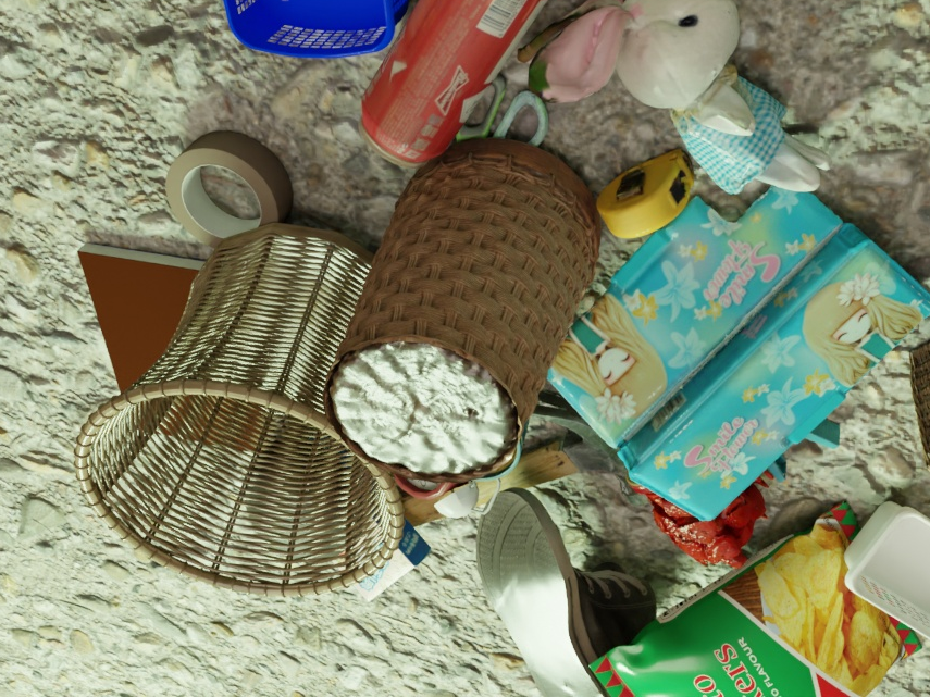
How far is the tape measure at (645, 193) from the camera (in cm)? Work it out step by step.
Opposite edges: (602, 220), (694, 174)
Physical size ≈ 7.0 cm
Size in pixels = √((694 − 602)² + (220 − 174)²) = 103 px
Focal length ≈ 1000 px
Depth = focal length × physical size / size in pixels = 1000 × 7.0 / 103 = 68.0 cm
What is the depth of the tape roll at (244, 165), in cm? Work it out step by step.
Opposite edges: (168, 204), (282, 163)
Physical size ≈ 9.5 cm
Size in pixels = √((282 − 168)² + (204 − 163)²) = 121 px
Depth = focal length × physical size / size in pixels = 1000 × 9.5 / 121 = 78.5 cm
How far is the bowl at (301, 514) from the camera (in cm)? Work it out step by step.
Opposite edges: (326, 435), (326, 566)
Physical size ≈ 11.9 cm
Size in pixels = 566 − 435 = 131 px
Depth = focal length × physical size / size in pixels = 1000 × 11.9 / 131 = 90.8 cm
